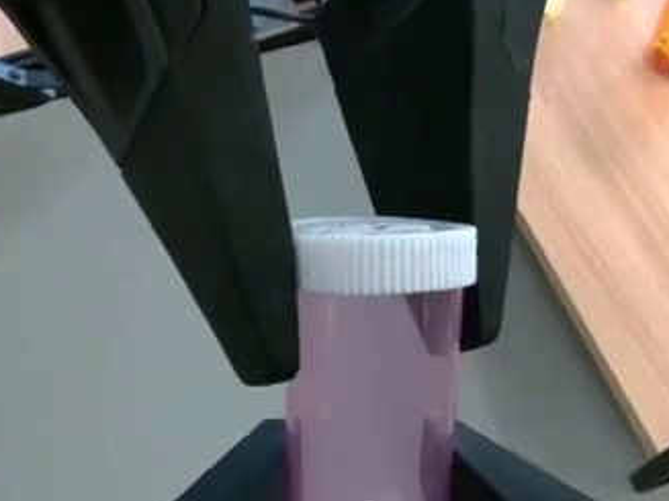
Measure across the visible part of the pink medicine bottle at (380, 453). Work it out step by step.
Physical size ~ 2.2 cm
Endpoints: (287, 448), (450, 457)
Apparent size = sqrt((450 - 287)**2 + (457 - 448)**2) = 163 px
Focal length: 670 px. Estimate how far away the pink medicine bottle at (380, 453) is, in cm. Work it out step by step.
Depth = focal length * physical size / apparent size = 670 * 2.2 / 163 = 9.0 cm
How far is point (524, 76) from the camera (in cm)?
9.1
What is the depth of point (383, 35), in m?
0.108
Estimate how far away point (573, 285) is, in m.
0.384
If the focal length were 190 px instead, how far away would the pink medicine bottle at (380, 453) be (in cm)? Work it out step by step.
Depth = focal length * physical size / apparent size = 190 * 2.2 / 163 = 2.6 cm
